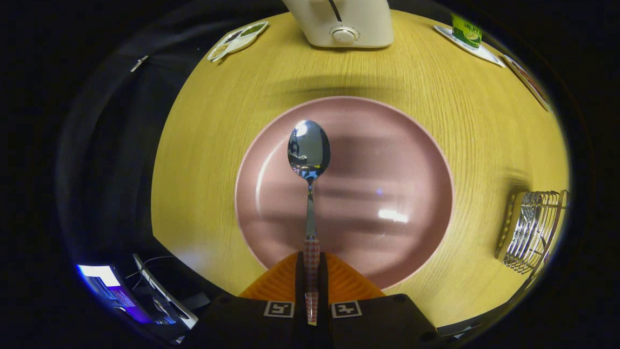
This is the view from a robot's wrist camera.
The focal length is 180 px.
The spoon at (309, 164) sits 166 millimeters from the camera.
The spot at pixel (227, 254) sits 208 millimeters from the camera.
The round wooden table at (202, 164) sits 240 millimeters from the camera.
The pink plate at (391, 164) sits 150 millimeters from the camera.
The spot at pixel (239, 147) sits 217 millimeters from the camera.
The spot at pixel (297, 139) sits 170 millimeters from the camera.
